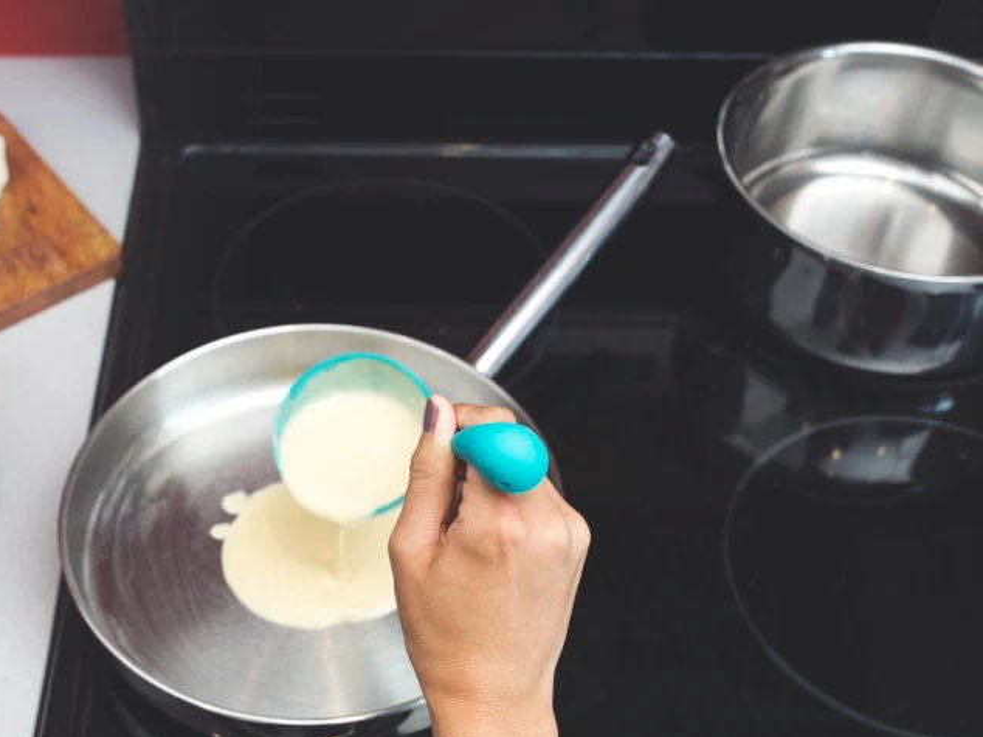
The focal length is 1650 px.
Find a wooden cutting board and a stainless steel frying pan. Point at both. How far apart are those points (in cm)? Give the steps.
Wooden cutting board: pixel (0, 253), depth ~ 99.2 cm
Stainless steel frying pan: pixel (228, 450), depth ~ 97.0 cm
Gap across the image ~ 18.2 cm
Depth gap = 99.2 - 97.0 = 2.2 cm
Distance = sqrt(gap across the image**2 + depth gap**2) = sqrt(18.2**2 + 2.2**2) = 18.3 cm
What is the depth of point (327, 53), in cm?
104.9
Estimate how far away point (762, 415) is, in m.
0.978
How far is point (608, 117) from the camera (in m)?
1.097
